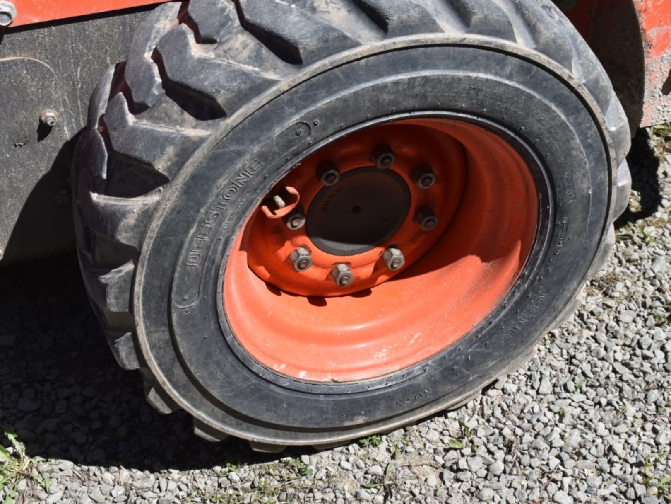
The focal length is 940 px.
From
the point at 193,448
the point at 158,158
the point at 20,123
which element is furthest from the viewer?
the point at 193,448

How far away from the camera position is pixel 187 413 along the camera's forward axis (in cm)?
287

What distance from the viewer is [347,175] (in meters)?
2.46

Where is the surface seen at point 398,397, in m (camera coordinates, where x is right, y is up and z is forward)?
(0.18, -0.41, 2.68)

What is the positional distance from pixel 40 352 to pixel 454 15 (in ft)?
5.83

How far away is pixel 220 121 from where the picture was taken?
1.99 meters

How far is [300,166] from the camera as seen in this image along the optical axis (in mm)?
2401

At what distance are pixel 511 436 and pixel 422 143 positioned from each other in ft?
3.20

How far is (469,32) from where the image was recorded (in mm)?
2068

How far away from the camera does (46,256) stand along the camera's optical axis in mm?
3157

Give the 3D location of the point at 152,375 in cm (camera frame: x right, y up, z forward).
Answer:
(-46, -31, 237)

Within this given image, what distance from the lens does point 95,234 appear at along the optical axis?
2.20 meters

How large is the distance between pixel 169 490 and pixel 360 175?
107 centimetres

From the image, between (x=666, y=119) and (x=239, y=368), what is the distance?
145 centimetres

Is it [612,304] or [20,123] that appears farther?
[612,304]

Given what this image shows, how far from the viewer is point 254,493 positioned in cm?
273

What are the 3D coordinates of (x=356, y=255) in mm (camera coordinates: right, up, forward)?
(60, -9, 2673)

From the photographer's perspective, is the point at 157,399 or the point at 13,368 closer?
the point at 157,399

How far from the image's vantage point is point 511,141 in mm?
2305

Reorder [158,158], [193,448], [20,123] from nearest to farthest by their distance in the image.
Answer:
[158,158] → [20,123] → [193,448]

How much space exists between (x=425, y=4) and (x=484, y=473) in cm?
142

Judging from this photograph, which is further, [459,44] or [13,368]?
[13,368]

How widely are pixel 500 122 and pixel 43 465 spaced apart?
5.36 feet
